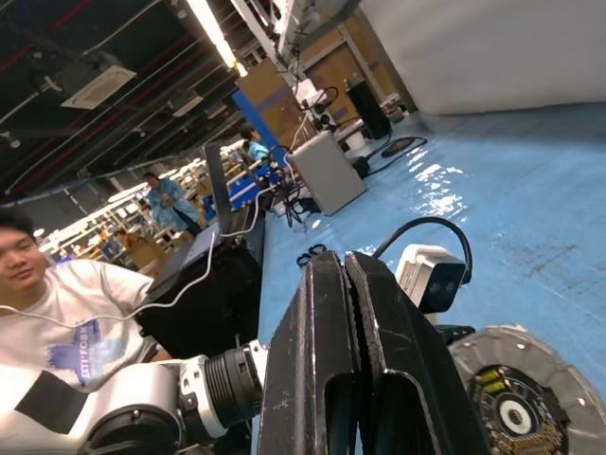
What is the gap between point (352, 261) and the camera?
8.7cm

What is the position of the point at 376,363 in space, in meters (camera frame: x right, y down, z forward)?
(0.013, 0.022, 0.061)

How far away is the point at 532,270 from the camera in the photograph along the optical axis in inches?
14.12

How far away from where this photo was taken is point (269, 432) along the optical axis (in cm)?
5.7

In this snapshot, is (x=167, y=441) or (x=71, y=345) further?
(x=71, y=345)

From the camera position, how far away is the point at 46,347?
0.922 metres

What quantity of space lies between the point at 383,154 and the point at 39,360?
3.387ft

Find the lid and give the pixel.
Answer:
[530,398]

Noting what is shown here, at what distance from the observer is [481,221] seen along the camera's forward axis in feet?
1.585

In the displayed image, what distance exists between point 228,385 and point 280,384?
0.846 ft

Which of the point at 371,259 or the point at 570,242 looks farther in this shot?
the point at 570,242

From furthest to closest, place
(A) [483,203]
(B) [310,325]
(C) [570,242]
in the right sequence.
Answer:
1. (A) [483,203]
2. (C) [570,242]
3. (B) [310,325]

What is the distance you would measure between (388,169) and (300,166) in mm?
235

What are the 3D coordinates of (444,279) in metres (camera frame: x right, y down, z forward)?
(0.086, 0.030, 0.220)

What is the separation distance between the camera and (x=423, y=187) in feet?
2.298

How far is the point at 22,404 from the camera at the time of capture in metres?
0.275

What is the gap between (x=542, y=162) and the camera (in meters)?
0.523

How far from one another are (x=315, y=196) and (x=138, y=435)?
2.193ft
